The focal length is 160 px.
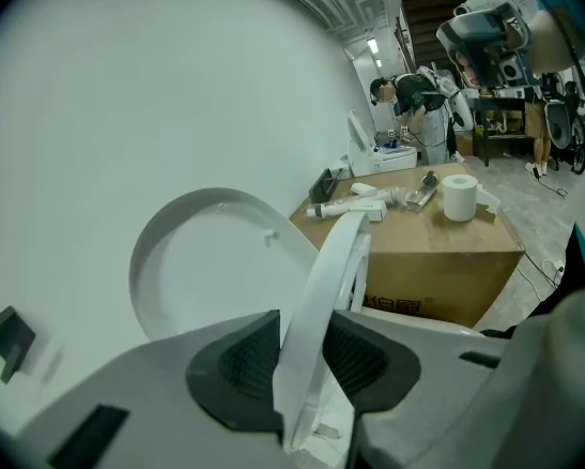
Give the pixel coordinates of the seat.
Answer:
(328,272)

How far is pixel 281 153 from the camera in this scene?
2.442ft

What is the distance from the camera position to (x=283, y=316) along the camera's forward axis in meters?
0.349

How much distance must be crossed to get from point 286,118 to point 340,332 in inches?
38.68

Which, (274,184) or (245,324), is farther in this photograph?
(274,184)

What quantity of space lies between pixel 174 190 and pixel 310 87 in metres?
1.283

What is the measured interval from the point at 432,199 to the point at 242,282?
63.2 cm

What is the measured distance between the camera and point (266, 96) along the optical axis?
66.4 cm

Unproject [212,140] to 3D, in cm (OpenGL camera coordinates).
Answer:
(-27.8, 32.1, -48.1)

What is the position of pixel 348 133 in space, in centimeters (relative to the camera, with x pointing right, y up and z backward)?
(60.5, 111.8, -155.2)

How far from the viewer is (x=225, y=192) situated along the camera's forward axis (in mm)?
284

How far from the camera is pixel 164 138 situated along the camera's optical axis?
0.362 meters

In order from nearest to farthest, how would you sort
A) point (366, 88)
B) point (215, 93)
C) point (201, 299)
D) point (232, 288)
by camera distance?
point (201, 299) < point (232, 288) < point (215, 93) < point (366, 88)

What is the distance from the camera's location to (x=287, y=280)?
37.9 cm

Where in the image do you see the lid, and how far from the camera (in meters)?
(212,276), 0.263 meters

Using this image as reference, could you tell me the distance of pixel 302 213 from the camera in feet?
2.470

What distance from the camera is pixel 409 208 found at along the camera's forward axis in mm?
465

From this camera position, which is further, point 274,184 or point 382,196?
point 274,184

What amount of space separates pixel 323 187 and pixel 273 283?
0.593 m
